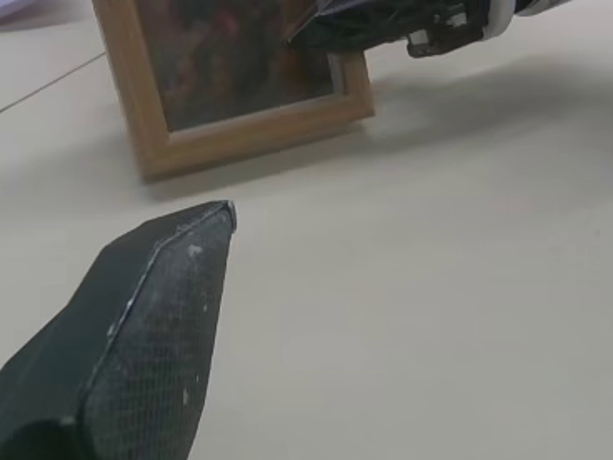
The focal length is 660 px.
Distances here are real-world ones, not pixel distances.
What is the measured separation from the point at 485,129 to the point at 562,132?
0.136ft

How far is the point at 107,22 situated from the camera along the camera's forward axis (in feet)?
0.923

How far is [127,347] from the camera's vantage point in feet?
0.222

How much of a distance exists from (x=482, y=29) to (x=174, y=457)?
0.283 metres

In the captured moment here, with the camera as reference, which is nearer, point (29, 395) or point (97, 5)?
point (29, 395)

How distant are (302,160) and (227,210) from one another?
0.745ft

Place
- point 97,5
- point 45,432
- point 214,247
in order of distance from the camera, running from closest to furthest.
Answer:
1. point 45,432
2. point 214,247
3. point 97,5

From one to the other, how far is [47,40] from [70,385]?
1.364ft

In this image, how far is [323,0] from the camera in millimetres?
311

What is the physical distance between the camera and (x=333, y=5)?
304 mm

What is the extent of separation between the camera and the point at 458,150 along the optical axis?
0.327 metres

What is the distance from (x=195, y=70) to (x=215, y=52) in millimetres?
13

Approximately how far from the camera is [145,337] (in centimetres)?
7.2

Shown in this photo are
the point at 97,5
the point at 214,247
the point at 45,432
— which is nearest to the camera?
the point at 45,432

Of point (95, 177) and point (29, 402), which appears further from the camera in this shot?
point (95, 177)

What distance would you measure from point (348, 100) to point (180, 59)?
0.271 feet

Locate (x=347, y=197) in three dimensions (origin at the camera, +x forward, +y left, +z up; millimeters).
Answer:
(302, -19, 15)

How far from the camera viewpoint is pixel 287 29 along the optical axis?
31.0 centimetres

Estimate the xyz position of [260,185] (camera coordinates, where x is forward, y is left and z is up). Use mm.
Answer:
(309, 20, 21)

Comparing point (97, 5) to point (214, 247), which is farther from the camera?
point (97, 5)

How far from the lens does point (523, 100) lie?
361mm

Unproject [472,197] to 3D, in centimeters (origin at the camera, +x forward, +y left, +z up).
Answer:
(29.9, -7.7, 1.5)

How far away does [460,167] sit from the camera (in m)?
0.316
